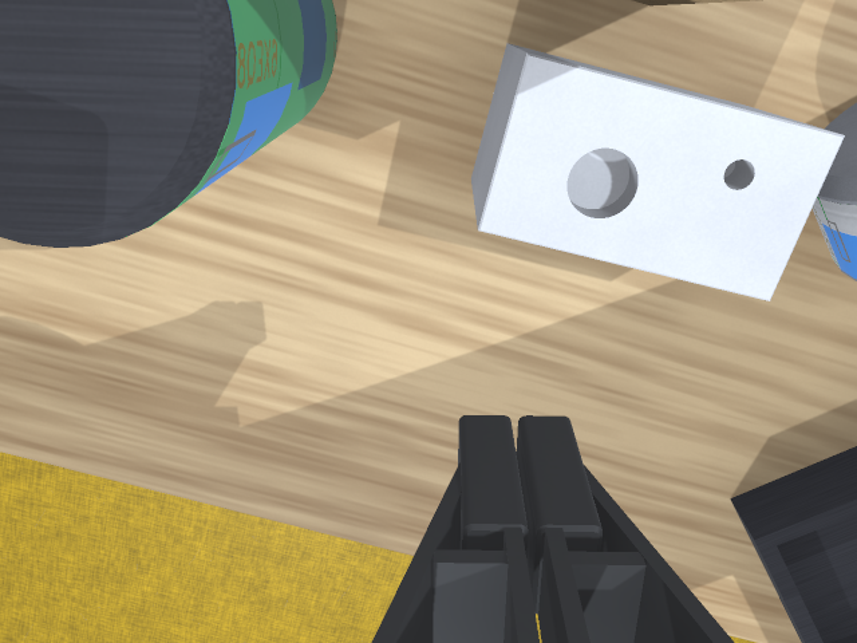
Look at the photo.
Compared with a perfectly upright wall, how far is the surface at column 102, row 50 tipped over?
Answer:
90 deg
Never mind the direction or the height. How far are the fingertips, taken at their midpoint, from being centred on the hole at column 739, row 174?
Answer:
0.063 m
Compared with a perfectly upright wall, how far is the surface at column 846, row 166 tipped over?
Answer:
0 deg
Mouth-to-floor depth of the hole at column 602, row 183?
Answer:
0.009 m
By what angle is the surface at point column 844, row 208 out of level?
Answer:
75 deg
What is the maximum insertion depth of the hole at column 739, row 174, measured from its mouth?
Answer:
0.013 m
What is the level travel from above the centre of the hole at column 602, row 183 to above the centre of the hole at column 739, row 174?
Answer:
0.032 m
